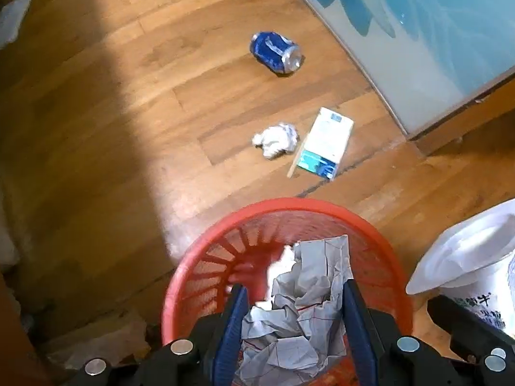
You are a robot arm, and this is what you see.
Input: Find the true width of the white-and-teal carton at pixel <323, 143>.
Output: About 3 inches across.
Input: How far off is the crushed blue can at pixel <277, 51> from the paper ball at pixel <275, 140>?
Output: Roughly 8 inches.
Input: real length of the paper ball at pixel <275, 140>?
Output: That's around 3 inches.
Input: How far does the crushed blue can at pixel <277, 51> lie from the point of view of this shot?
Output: The camera is 21 inches from the crushed blue can at pixel <277, 51>.
